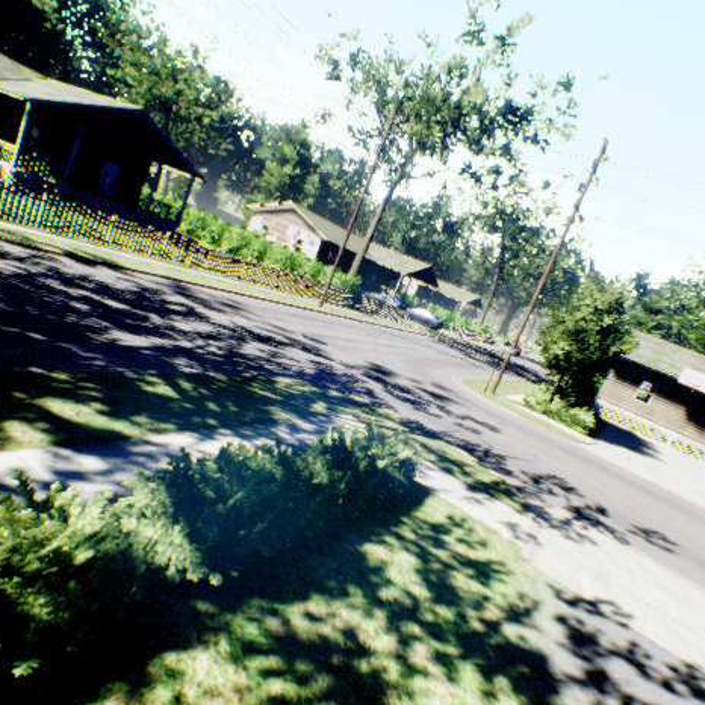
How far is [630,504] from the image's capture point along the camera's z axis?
12.6 meters

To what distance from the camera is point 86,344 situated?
9136mm

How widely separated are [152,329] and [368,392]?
5.67 meters

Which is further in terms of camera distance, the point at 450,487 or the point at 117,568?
the point at 450,487

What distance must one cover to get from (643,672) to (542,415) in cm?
1712

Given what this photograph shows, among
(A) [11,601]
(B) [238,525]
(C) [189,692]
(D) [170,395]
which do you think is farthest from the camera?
(D) [170,395]

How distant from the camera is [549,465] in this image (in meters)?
13.4

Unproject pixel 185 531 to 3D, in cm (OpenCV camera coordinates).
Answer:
(-141, 153, 422)

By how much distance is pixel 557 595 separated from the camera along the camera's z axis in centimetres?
648

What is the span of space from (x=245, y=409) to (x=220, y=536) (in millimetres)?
4321

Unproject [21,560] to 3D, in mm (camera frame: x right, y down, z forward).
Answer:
(-2054, 1308, 3180)

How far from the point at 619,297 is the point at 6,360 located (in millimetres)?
21612

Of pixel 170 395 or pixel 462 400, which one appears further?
pixel 462 400

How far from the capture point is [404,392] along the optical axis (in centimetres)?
1536

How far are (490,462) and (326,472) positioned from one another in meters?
6.41

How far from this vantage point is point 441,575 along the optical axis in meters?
5.92

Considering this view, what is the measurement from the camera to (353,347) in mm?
20091

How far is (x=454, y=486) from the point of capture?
28.7ft

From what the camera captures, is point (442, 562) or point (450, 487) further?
point (450, 487)

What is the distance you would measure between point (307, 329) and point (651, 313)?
64.4 meters

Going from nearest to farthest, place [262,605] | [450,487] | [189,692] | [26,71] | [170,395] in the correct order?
[189,692], [262,605], [170,395], [450,487], [26,71]

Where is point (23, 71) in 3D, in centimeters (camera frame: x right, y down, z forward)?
(-2051, -1759, 3244)

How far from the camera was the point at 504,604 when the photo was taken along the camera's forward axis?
5799mm
